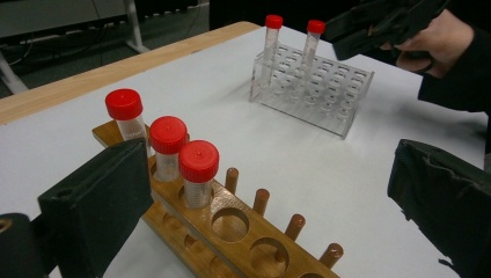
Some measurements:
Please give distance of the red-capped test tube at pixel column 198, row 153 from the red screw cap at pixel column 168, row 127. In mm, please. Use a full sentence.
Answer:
The straight-line distance between the red-capped test tube at pixel column 198, row 153 and the red screw cap at pixel column 168, row 127 is 27 mm.
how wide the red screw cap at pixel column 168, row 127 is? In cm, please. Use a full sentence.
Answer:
Width-wise, the red screw cap at pixel column 168, row 127 comes in at 2 cm.
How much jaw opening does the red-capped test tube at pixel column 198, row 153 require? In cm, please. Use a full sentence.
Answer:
A grasp on the red-capped test tube at pixel column 198, row 153 requires a jaw opening of about 2 cm.
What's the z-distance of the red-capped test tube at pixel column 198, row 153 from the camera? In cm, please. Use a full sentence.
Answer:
The depth of the red-capped test tube at pixel column 198, row 153 is 13 cm.
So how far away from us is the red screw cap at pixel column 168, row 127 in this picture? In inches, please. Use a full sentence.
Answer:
The red screw cap at pixel column 168, row 127 sits 6 in from the camera.
